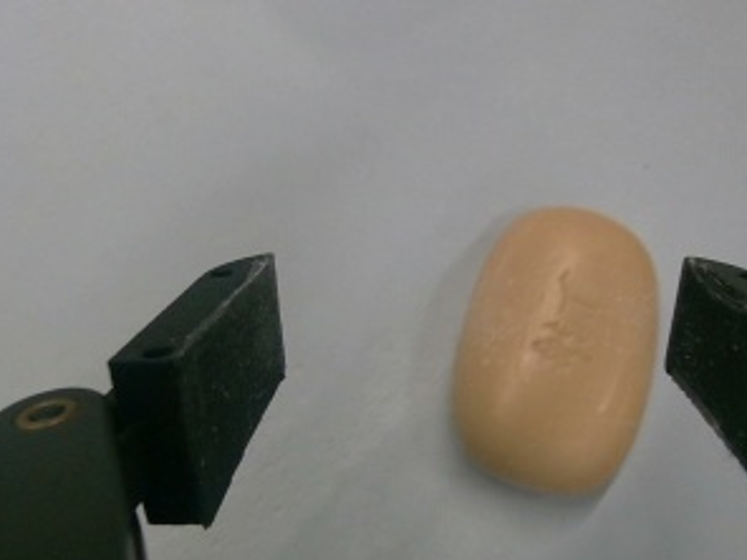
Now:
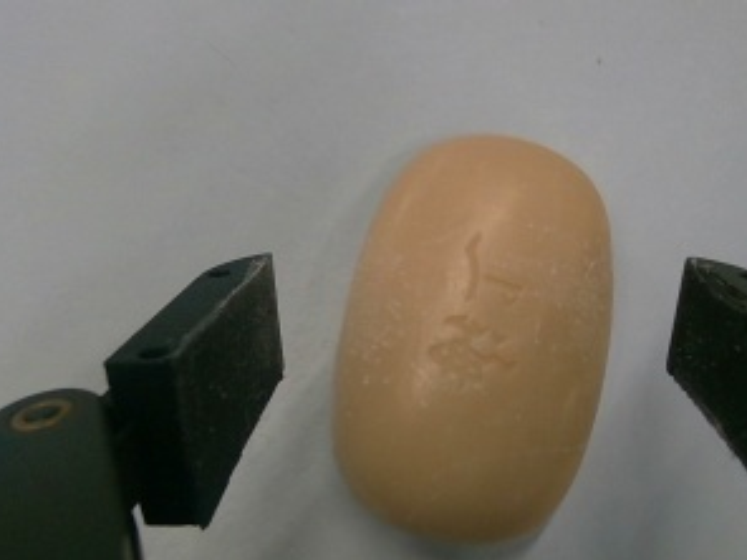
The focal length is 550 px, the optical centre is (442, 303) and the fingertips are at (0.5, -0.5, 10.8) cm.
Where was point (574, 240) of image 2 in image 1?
[633, 280]
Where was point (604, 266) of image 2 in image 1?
[654, 300]
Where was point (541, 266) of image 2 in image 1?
[611, 294]
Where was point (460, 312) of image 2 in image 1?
[554, 320]
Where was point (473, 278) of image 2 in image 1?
[563, 298]
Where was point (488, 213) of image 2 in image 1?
[573, 256]
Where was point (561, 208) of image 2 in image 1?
[624, 257]
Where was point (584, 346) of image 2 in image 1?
[639, 352]
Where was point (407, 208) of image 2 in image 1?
[515, 250]
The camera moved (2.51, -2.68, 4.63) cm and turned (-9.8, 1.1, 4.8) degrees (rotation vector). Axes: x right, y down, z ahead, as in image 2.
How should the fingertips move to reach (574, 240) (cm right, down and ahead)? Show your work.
Match in image 1: (633, 280)
Lens distortion: small
With the camera's turn undone = (633, 280) rotated by (9.8, -1.1, -4.8) degrees = (619, 169)
Parallax in y = 169 - 240 = -71 px
Pixels from centre = 169 - 303 = -134 px
Depth = (focal length * move down - pixels from centre * move ahead) / parallax = (550 * (-2.68) - (-134) * 4.63) / (-71) = (-1474 - (-620.42)) / (-71) = -853.58 / (-71) = 12.0 cm
Right of the camera = (x - centre x) * depth / focal length = (574 - 442) * 12.0 / 550 = 2.9 cm
Down from the camera = (y - centre y) * depth / focal length = (240 - 303) * 12.0 / 550 = -1.4 cm
Offset = (right, down, depth) - fingertips = (2.9, -1.4, 12.0) - (0.5, -0.5, 10.8) = (2.4, -0.9, 1.2) cm
Is that point where the fingertips would close? maybe
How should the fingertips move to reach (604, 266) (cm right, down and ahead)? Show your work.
Match in image 1: (654, 300)
Lens distortion: small
With the camera's turn undone = (654, 300) rotated by (9.8, -1.1, -4.8) degrees = (641, 188)
Parallax in y = 188 - 266 = -78 px
Pixels from centre = 188 - 303 = -115 px
Depth = (focal length * move down - pixels from centre * move ahead) / parallax = (550 * (-2.68) - (-115) * 4.63) / (-78) = (-1474 - (-532.45)) / (-78) = -941.55 / (-78) = 12.1 cm
Right of the camera = (x - centre x) * depth / focal length = (604 - 442) * 12.1 / 550 = 3.6 cm
Down from the camera = (y - centre y) * depth / focal length = (266 - 303) * 12.1 / 550 = -0.8 cm
Offset = (right, down, depth) - fingertips = (3.6, -0.8, 12.1) - (0.5, -0.5, 10.8) = (3.1, -0.3, 1.3) cm
Is that point where the fingertips would close? maybe
